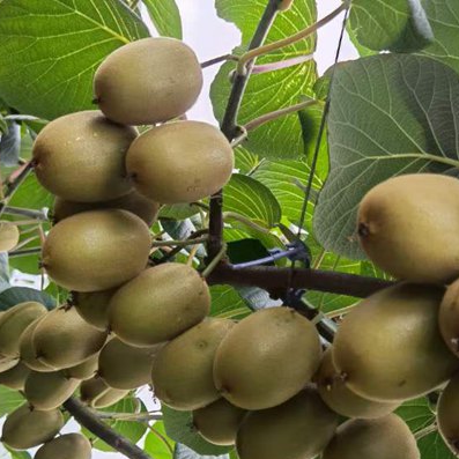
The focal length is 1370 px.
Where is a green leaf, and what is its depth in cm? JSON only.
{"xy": [389, 134], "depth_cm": 73.4}
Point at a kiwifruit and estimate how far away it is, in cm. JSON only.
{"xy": [429, 228], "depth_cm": 62.3}
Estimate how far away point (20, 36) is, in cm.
86.0
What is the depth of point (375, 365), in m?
0.626
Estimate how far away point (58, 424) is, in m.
1.082
